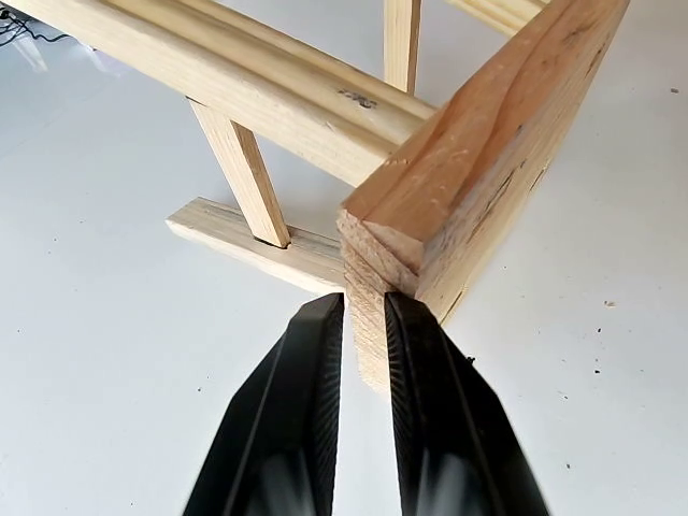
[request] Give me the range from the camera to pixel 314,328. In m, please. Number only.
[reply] 0.074
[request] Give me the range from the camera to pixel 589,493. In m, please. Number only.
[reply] 0.160
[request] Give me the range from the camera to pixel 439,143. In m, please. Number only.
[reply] 0.091
